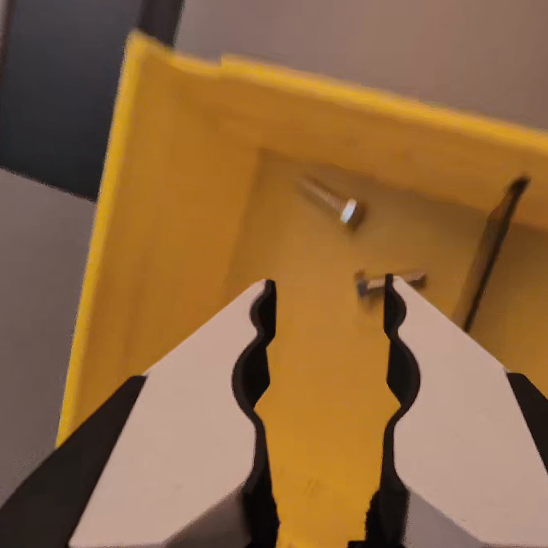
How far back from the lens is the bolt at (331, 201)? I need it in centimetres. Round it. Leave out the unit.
24
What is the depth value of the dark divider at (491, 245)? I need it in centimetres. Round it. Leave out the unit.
18
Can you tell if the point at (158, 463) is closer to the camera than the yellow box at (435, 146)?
yes
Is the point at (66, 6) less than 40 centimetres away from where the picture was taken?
yes
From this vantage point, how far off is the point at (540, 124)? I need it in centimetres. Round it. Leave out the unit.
22
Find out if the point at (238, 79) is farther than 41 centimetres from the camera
no
